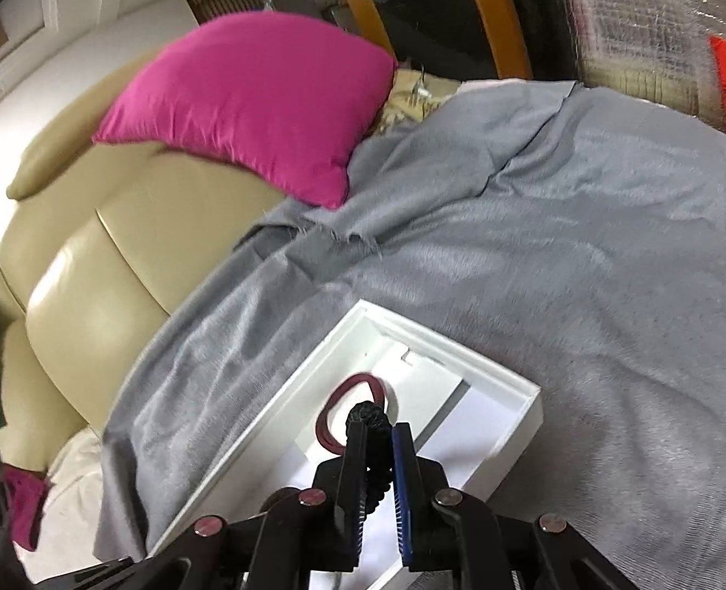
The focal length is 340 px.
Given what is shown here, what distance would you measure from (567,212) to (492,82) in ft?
1.188

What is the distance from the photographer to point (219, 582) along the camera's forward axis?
0.141ft

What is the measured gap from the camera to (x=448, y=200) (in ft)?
1.241

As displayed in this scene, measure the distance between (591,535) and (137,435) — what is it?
1.476 ft

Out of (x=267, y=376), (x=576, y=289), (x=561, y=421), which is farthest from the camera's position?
(x=267, y=376)

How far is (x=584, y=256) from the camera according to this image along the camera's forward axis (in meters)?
0.247

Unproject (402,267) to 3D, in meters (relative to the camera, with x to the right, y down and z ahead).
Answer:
(0.039, -0.028, 0.332)

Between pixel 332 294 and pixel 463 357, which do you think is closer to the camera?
pixel 463 357

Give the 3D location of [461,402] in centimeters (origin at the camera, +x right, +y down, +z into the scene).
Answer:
(5.7, 6.2, 18.3)

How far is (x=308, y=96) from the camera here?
1.256 ft

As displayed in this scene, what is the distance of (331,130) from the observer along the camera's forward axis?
395 millimetres

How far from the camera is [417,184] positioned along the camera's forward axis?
1.258ft

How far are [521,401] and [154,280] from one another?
0.424m

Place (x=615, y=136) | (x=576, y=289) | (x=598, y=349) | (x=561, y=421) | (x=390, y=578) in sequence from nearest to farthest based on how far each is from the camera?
(x=390, y=578) < (x=561, y=421) < (x=598, y=349) < (x=576, y=289) < (x=615, y=136)

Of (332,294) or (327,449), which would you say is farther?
(332,294)

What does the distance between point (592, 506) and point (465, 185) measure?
1.174ft

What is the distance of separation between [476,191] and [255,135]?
0.271 meters

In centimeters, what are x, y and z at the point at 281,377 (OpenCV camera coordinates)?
(-7.1, 6.9, 27.7)

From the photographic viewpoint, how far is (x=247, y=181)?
43.4 cm

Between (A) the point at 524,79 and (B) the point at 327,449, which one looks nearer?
(B) the point at 327,449

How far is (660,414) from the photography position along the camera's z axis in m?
0.133

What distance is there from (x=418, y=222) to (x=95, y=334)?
441 mm

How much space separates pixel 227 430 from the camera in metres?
0.255
